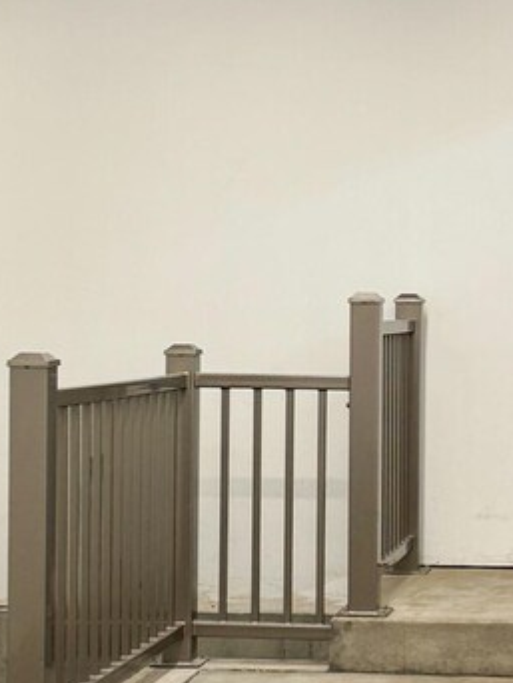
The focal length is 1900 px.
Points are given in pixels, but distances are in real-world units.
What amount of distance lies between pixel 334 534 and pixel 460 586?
764 millimetres

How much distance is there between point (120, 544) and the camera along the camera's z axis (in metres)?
4.91

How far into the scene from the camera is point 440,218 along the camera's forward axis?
22.9 ft

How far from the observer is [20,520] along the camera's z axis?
421 cm

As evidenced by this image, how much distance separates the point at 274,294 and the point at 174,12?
1106 mm

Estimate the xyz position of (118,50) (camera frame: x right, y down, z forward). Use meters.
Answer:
(-0.51, -1.08, 7.16)

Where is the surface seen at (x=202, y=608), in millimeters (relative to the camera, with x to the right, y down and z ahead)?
(-203, 1005, 7133)

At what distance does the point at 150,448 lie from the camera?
5230 millimetres

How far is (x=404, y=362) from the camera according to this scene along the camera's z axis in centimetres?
663

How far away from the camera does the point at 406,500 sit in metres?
6.74

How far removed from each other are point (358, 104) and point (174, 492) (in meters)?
2.08

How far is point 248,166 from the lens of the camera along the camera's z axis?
279 inches

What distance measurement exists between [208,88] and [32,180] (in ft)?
2.45

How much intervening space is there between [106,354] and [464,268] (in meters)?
1.37

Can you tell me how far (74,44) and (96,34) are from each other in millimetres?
92

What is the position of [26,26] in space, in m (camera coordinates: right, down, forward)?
(-0.86, -1.18, 7.22)

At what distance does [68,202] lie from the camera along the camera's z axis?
283 inches

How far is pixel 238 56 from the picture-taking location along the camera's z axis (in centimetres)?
709
